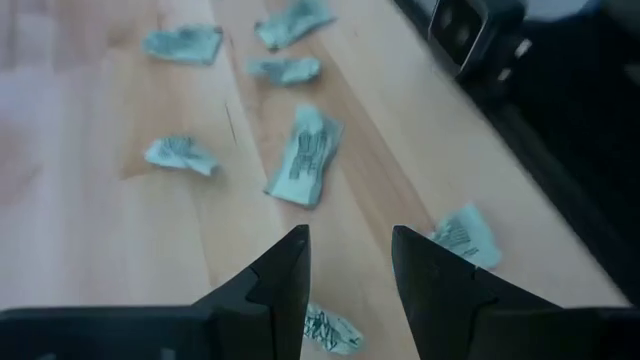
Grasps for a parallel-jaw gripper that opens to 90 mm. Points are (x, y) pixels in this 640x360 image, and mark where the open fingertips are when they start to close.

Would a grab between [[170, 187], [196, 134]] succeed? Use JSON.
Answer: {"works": true}

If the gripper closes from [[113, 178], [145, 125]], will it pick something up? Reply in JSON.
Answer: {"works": false, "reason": "misses"}

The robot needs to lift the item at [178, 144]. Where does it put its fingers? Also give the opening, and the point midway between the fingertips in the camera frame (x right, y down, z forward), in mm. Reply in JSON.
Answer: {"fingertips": [[169, 186], [200, 133]], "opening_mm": 40, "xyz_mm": [-86, -15, 202]}

